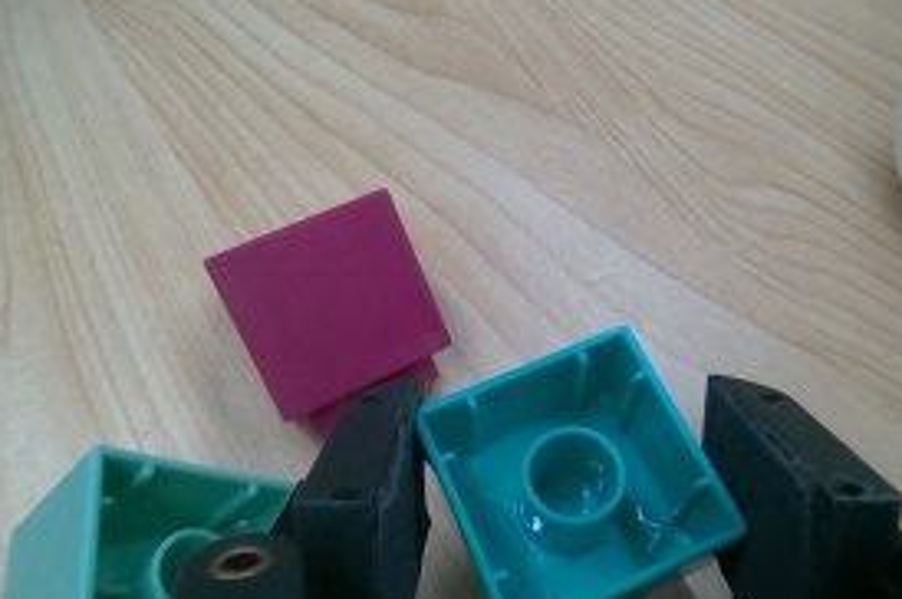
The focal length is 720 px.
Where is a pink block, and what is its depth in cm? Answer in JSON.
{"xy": [320, 284], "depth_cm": 11.4}
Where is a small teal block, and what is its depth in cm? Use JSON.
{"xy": [136, 508], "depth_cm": 8.1}
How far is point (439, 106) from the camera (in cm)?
17.6
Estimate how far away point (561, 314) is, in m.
0.143
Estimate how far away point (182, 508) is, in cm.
8.6
